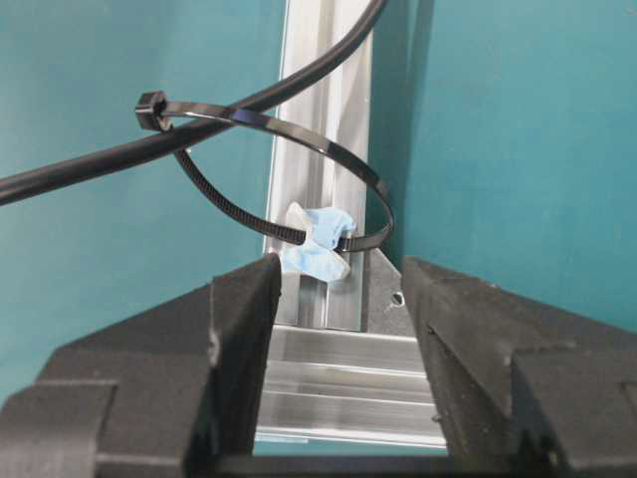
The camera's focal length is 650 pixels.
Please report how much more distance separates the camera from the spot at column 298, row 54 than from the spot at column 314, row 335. 49 mm
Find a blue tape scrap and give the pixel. column 318, row 240
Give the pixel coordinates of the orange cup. I don't see the orange cup anywhere in the frame.
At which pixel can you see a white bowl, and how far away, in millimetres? There isn't a white bowl in this view.
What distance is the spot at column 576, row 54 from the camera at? 268 mm
